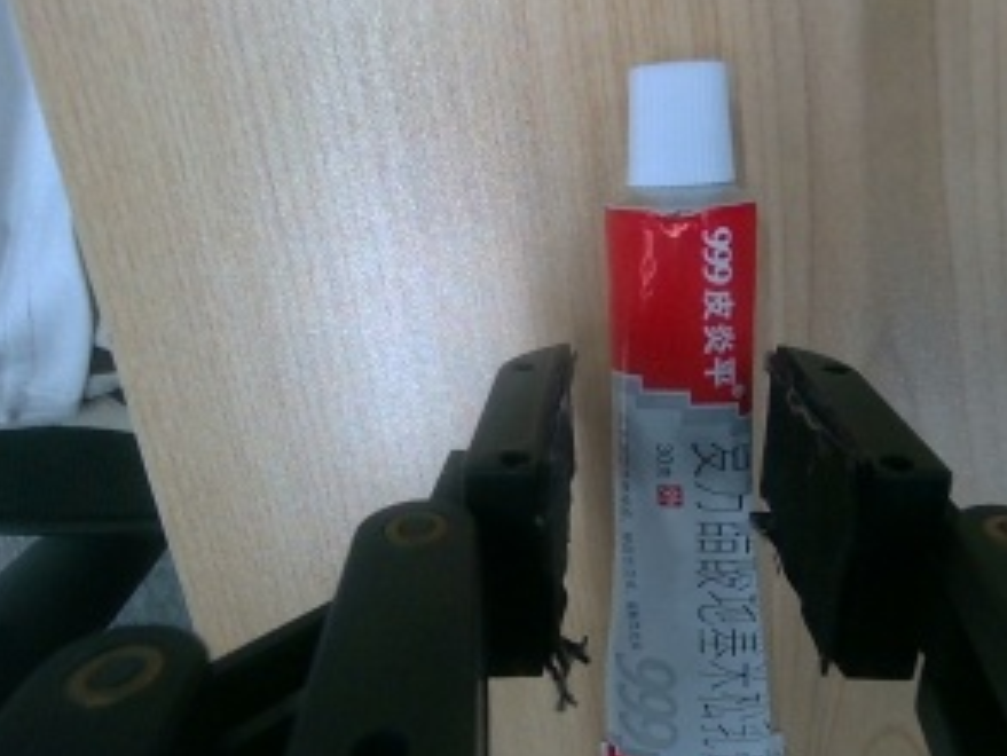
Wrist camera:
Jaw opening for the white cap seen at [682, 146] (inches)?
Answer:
0.4 in
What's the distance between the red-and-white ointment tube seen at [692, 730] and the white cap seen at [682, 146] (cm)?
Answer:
7.7 cm
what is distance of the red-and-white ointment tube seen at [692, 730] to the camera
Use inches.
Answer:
4.0 in
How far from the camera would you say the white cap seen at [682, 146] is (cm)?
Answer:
8.4 cm
